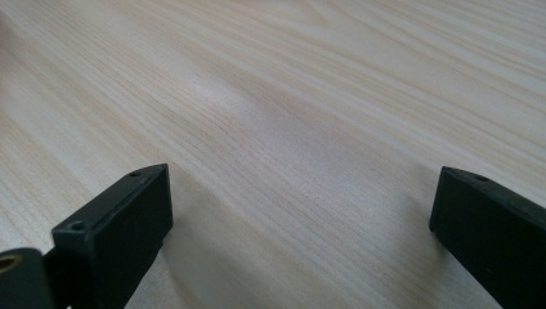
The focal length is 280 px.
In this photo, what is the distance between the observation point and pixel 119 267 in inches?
2.39

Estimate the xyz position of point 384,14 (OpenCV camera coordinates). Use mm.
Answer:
(60, -74, 148)

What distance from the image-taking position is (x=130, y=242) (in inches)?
2.55

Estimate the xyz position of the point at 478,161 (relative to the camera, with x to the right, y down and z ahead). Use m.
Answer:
(0.080, 0.003, 0.108)

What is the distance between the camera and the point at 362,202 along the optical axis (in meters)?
0.10

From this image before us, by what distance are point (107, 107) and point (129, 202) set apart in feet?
0.25

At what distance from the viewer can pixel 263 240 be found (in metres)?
0.10

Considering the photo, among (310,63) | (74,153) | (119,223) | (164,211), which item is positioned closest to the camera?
(119,223)

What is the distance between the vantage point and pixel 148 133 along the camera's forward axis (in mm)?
114

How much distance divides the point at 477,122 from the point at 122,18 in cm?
17.8

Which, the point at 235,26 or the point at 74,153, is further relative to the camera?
the point at 235,26

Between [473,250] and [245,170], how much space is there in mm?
73

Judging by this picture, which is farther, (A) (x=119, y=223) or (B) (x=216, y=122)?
(B) (x=216, y=122)

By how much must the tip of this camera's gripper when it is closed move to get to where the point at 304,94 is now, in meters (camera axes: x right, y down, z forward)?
(0.005, -0.033, 0.011)

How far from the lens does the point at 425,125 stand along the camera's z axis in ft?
0.38

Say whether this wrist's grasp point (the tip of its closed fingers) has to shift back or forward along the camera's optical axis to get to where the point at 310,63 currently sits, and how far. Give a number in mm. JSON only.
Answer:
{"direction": "forward", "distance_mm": 19}

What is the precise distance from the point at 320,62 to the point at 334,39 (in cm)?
1.8

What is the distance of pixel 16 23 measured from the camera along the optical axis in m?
0.15

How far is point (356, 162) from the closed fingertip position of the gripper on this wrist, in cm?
2.4

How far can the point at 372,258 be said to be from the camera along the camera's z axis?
3.61 inches

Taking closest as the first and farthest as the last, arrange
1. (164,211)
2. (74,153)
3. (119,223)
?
(119,223)
(164,211)
(74,153)

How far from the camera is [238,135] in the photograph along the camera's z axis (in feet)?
0.37

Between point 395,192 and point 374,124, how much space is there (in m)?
0.03

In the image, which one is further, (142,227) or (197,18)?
(197,18)

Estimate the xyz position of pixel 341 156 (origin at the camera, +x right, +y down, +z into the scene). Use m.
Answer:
(0.027, 0.001, 0.109)

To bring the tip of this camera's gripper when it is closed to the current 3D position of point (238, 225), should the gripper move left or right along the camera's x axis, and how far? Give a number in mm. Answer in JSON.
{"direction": "left", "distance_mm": 20}

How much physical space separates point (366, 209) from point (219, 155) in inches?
2.29
